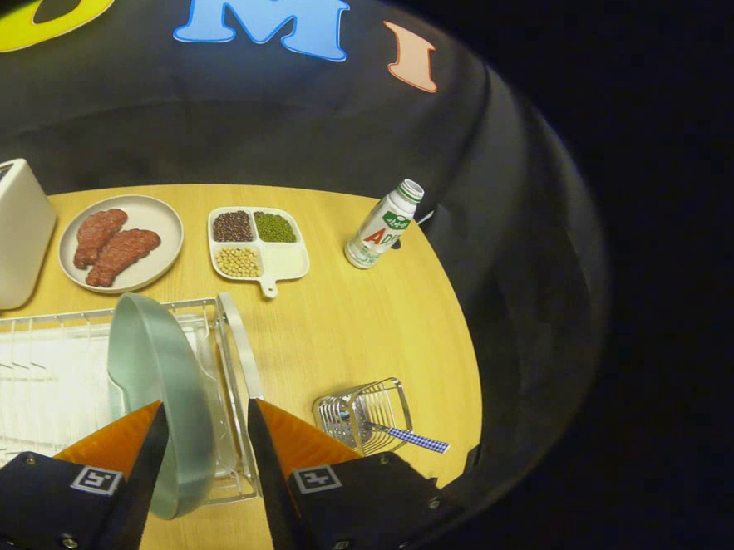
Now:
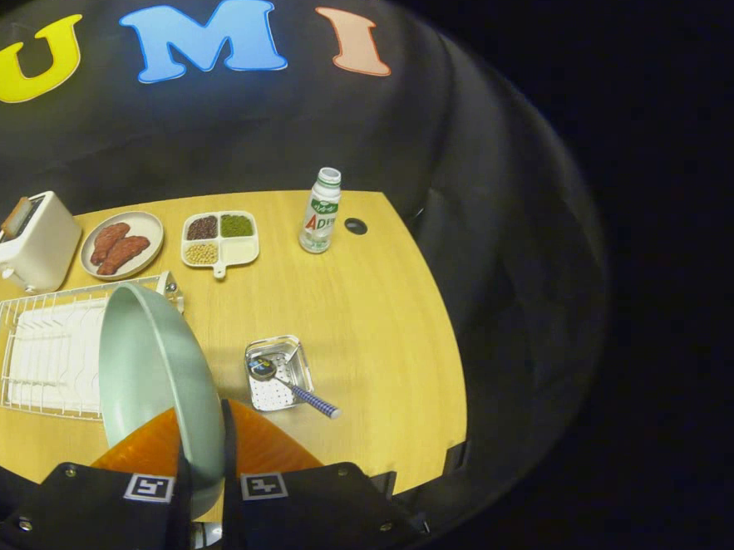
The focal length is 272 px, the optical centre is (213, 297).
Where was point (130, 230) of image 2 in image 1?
[129, 221]
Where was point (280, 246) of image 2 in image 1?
[326, 257]
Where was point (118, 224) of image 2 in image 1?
[111, 211]
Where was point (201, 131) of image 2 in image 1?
[231, 107]
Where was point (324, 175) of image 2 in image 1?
[409, 188]
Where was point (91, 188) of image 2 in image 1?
[76, 159]
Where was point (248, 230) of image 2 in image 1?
[291, 235]
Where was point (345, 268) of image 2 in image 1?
[390, 287]
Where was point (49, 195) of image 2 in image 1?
[19, 164]
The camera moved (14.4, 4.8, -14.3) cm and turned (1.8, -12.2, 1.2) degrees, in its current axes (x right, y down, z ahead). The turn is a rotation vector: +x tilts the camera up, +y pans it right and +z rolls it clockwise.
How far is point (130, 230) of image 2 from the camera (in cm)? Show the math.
In image 1: (129, 221)
Lens distortion: too large to triangulate
Depth by eye ≈ 60.6 cm
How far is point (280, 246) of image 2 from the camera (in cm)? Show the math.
In image 1: (326, 257)
Lens distortion: too large to triangulate
Depth by eye ≈ 53.2 cm
